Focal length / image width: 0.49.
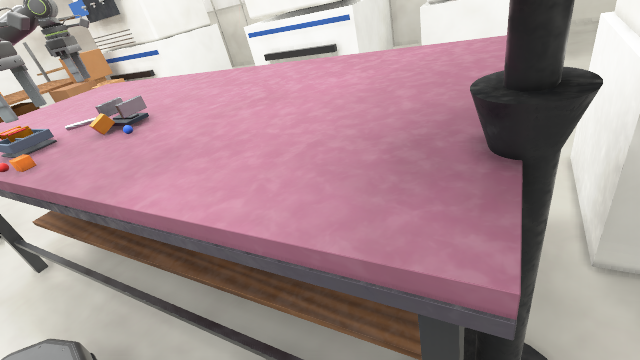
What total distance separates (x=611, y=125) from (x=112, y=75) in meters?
5.85

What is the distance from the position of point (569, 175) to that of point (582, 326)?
0.94 meters

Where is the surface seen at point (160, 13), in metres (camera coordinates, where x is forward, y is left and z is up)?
(4.251, 2.110, 2.202)

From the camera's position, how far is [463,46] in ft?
3.60

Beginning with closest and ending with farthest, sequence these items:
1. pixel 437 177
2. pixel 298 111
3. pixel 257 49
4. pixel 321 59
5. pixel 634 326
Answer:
pixel 437 177, pixel 298 111, pixel 634 326, pixel 321 59, pixel 257 49

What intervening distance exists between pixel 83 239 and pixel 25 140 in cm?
70.6

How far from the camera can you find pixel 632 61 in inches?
39.87

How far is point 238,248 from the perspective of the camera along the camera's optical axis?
508 mm

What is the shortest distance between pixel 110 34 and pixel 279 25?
262.9cm

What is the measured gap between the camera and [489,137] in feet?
1.63

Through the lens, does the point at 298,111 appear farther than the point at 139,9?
No

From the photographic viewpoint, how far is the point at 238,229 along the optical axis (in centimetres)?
48.7

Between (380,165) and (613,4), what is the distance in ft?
17.18

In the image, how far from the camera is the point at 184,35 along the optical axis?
452.9 centimetres

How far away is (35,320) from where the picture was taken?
1.65 meters

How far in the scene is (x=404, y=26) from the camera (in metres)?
5.08

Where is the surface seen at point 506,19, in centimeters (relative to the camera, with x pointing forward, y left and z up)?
(309.7, -179.7, 154.7)

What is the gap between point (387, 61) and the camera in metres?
1.15

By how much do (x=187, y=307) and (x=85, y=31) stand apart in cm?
821.9

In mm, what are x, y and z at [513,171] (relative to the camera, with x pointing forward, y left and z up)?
(462, -278, 12)

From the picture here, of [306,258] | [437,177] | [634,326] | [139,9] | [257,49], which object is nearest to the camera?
[306,258]

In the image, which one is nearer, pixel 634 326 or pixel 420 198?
pixel 420 198

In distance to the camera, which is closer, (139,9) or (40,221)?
(40,221)
